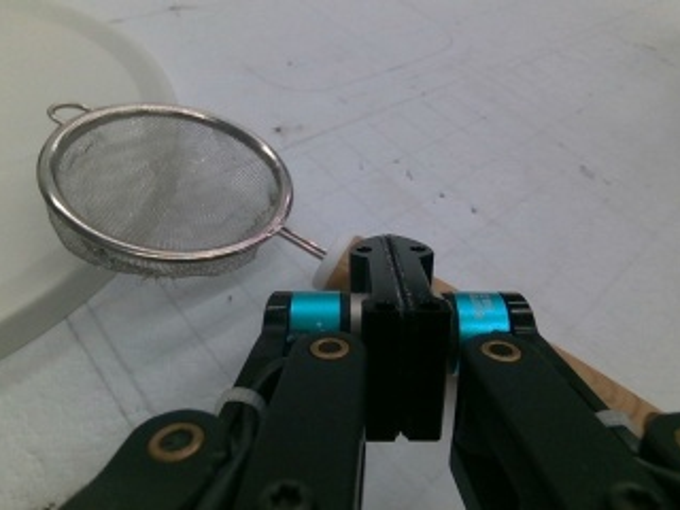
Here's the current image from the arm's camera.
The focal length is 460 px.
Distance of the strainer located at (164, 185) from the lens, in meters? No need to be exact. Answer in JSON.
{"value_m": 0.13}

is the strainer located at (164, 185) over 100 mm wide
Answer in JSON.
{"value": false}

